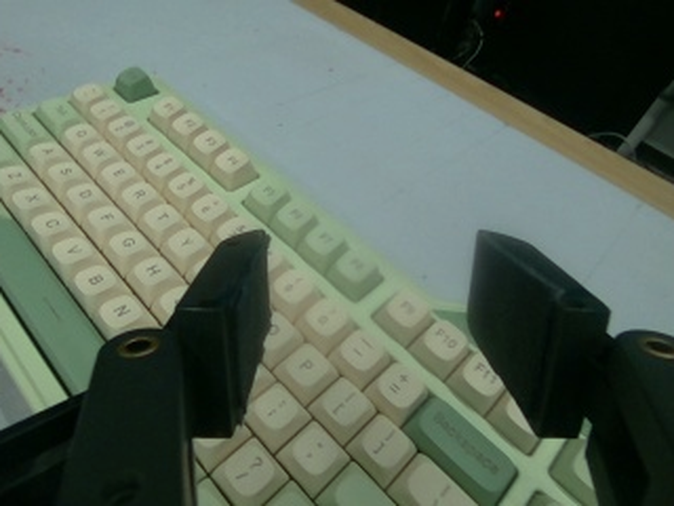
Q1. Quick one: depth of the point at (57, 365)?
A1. 15.6 cm from the camera.

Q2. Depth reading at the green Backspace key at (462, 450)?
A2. It's 15.2 cm away.

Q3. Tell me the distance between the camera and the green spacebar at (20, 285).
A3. The camera is 17.1 cm from the green spacebar at (20, 285).

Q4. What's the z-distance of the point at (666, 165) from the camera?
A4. Roughly 138.2 cm from the viewpoint.

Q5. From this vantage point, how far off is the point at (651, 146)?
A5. It's about 139.3 cm away.

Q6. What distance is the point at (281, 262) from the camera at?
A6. Around 19.2 cm.

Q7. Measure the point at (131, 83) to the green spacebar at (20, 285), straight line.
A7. Around 14.1 cm.

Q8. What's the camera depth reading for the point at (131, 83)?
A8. About 26.1 cm.

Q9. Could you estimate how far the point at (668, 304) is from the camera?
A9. I'd estimate 27.1 cm.

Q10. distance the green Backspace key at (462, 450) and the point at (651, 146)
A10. I'd say 159.2 cm.

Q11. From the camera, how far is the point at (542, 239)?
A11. About 29.2 cm from the camera.

